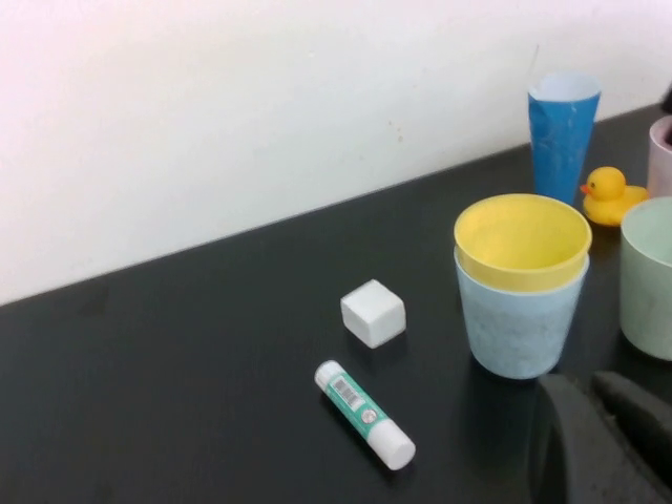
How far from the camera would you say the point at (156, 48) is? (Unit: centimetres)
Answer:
50.9
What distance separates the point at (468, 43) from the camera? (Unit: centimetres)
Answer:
60.7
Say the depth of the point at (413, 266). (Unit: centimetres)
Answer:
55.9
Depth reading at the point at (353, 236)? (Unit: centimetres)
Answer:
60.8
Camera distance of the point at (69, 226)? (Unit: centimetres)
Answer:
56.5
